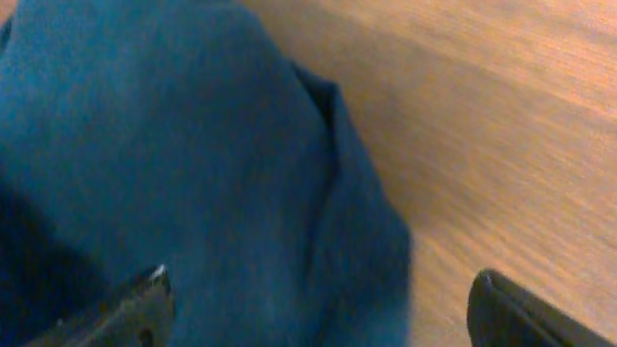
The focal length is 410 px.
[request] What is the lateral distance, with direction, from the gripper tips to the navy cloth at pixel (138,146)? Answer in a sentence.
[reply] The off-center distance of the navy cloth from the gripper centerline is 91mm left.
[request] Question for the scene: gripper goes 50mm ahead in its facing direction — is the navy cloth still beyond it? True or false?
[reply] True.
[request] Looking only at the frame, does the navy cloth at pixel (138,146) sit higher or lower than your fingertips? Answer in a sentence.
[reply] The navy cloth at pixel (138,146) is higher in the frame.
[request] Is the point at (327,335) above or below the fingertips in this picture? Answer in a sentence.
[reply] The point at (327,335) appears below the fingertips in the picture.
